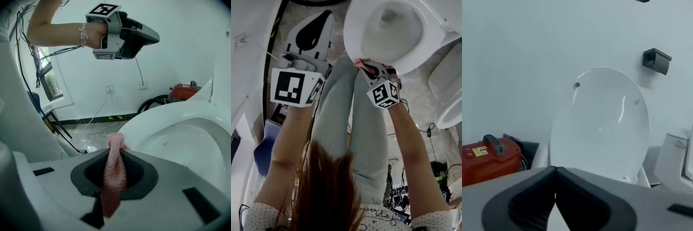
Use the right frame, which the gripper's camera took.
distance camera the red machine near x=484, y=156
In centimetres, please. About 37.6 cm
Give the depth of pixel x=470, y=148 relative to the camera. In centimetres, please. About 38.1 cm
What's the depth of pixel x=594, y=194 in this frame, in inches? About 2.8 in
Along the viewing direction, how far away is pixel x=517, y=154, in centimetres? About 46.7 cm
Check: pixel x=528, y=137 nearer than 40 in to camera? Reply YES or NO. YES
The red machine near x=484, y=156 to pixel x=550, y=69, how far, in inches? About 21.8 in
